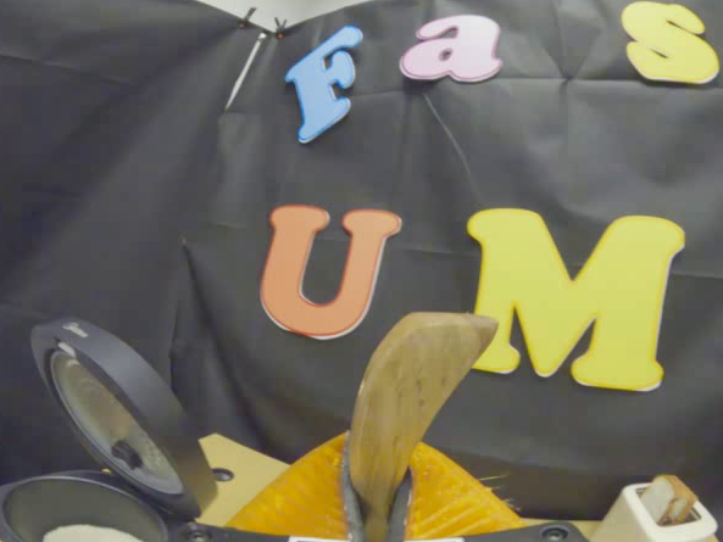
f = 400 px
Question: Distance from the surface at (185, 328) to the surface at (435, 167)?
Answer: ~75.9 cm.

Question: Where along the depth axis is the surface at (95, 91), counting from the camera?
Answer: ~89.0 cm.

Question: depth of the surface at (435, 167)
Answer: ~72.5 cm.

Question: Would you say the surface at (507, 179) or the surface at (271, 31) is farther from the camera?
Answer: The surface at (271, 31).

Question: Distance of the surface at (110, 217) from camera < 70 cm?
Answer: No.

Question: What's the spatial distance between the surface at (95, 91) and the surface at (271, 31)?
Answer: ~58.8 cm.

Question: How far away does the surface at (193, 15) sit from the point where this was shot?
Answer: ~93.6 cm.

